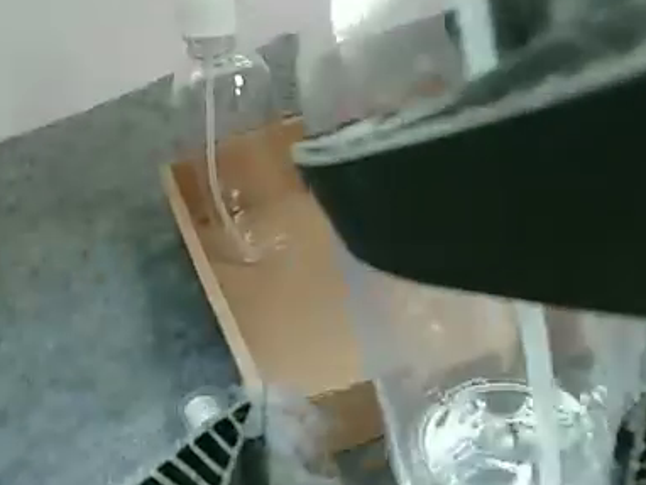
Of the spot at (159,269) and the spot at (354,450), the more remote from the camera is the spot at (159,269).
The spot at (98,338) has a depth from the camera of 13.5 inches.
Depth-wise, the spot at (32,463) exceeds the spot at (207,438) by 6.9 inches.
The distance from the camera to the spot at (127,26) is 18.7 inches.
Straight-line distance, the spot at (207,438) to the spot at (32,463): 8.2 inches.
The spot at (98,338) and the spot at (159,269) sit about 1.9 inches from each other.
